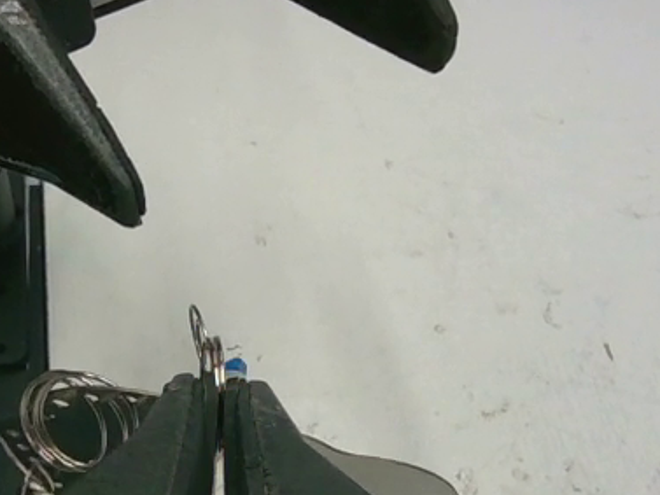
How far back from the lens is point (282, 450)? Approximately 0.10 metres.
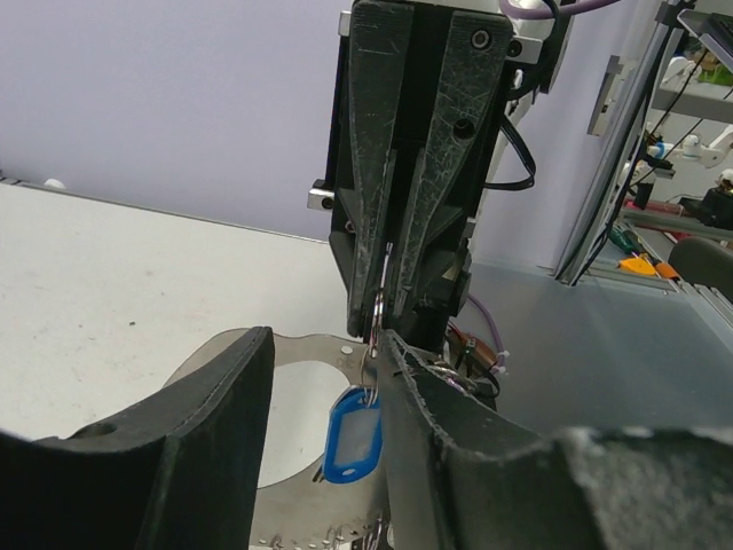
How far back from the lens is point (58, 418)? Approximately 0.44 metres.
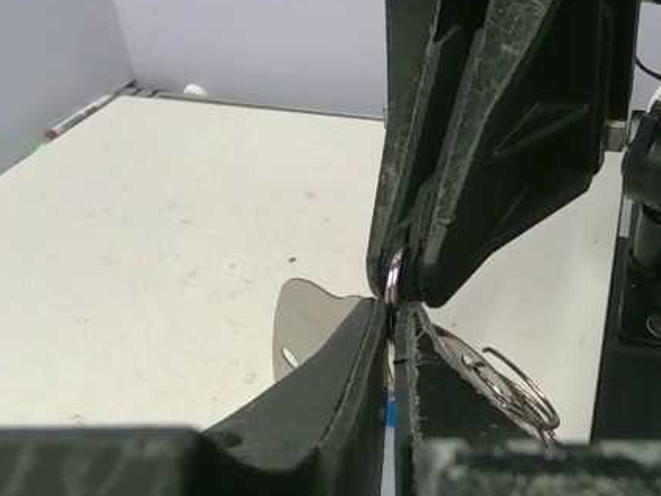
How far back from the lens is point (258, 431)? Approximately 0.08 metres.
